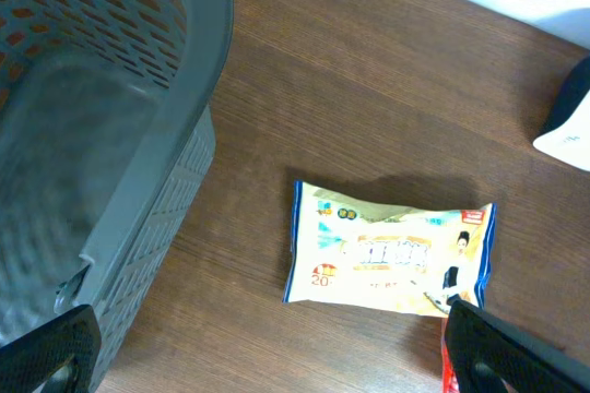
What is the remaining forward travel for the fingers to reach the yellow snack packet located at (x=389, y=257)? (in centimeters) 24.5 centimeters
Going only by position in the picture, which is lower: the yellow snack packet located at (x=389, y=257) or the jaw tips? The jaw tips
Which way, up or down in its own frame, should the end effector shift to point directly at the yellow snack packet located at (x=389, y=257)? Down
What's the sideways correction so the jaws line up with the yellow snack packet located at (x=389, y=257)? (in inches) Right by 4.9 inches
